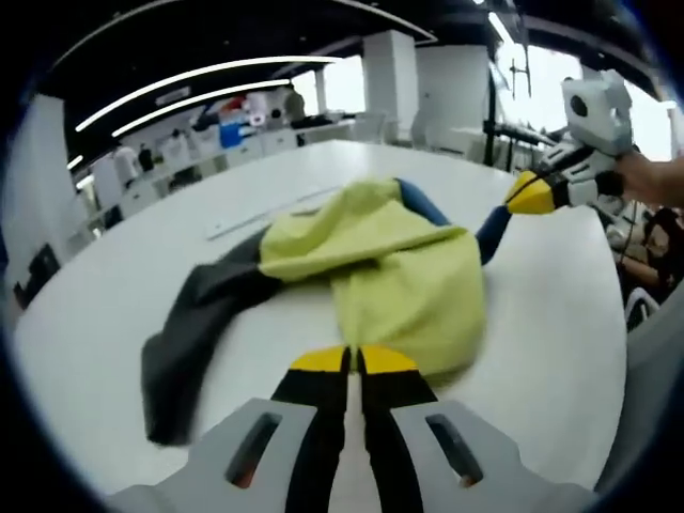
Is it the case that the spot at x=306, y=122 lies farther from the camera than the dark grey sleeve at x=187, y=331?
Yes
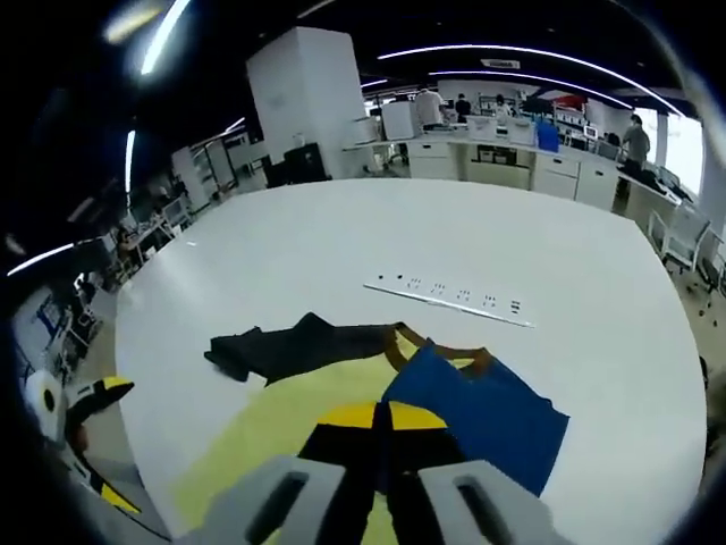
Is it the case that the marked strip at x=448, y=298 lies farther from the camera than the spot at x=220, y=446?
Yes
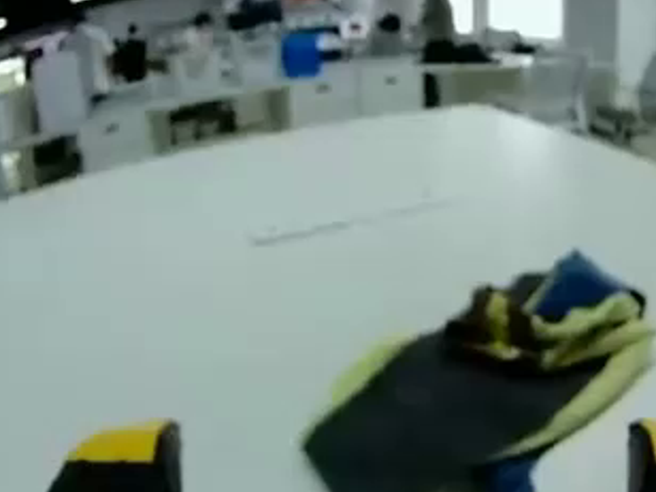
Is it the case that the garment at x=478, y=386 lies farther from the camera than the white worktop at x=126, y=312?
No
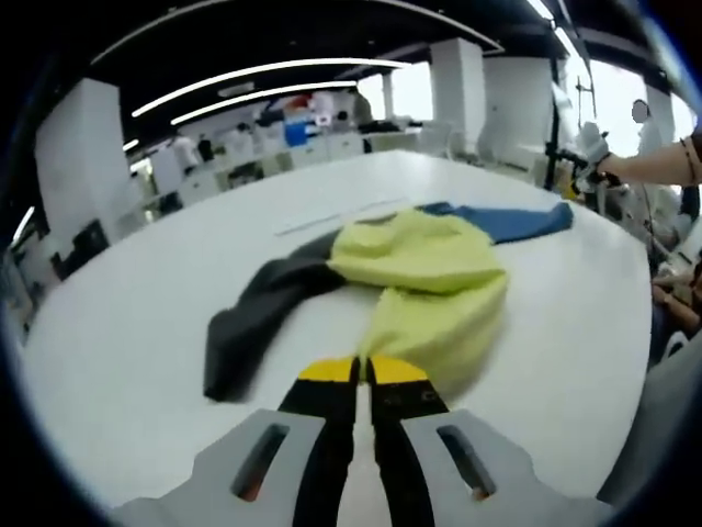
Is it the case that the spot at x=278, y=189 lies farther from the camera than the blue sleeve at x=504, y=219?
Yes
